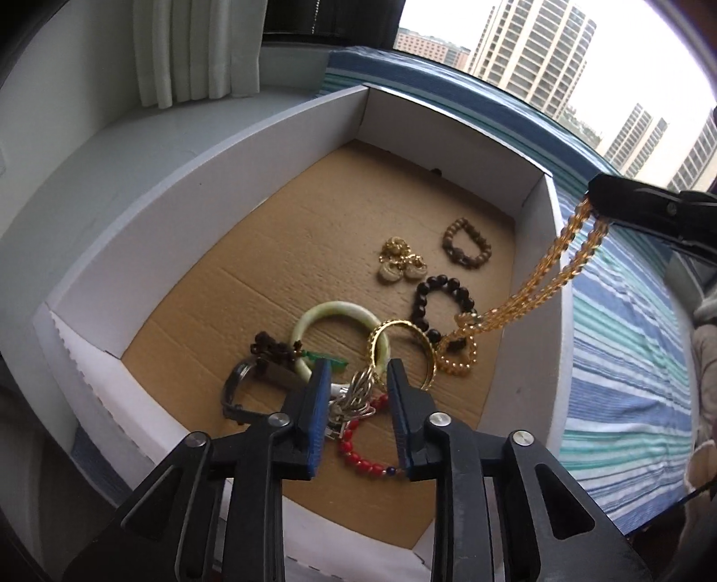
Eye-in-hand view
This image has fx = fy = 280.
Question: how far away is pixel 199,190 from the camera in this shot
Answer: The camera sees pixel 199,190 at a depth of 187 millimeters.

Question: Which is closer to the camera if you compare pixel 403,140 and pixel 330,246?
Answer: Of pixel 403,140 and pixel 330,246, nearest the camera position is pixel 330,246.

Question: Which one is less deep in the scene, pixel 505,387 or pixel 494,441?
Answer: Between pixel 505,387 and pixel 494,441, the one that comes first in depth is pixel 494,441.

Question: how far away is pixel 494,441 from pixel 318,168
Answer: Measured in 3D, the distance from pixel 318,168 to pixel 494,441 is 360 millimeters.

